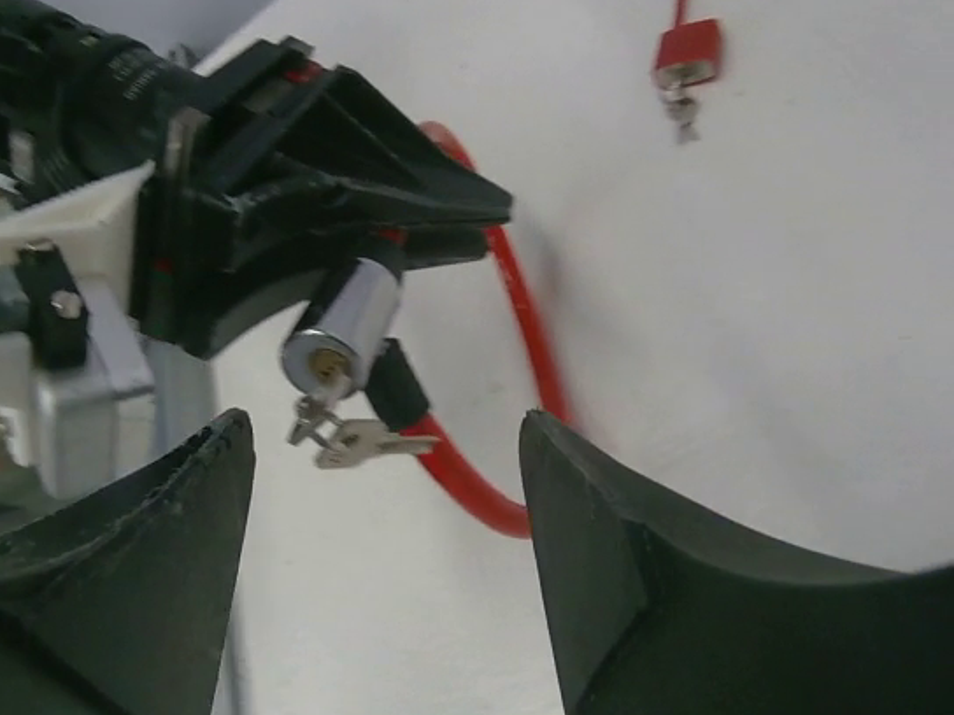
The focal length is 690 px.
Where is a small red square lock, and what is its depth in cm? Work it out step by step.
Position in the image: (691, 48)
Edge pixels: (658, 54), (721, 54)
Size in the image = 721 - 658 = 63 px
Actual size: about 3.4 cm
Depth = focal length * actual size / size in the image = 690 * 3.4 / 63 = 37.2 cm
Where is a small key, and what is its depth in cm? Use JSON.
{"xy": [355, 442], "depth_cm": 18.7}
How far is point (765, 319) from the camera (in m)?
0.320
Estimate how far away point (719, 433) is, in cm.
31.1
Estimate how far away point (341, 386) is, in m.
0.179
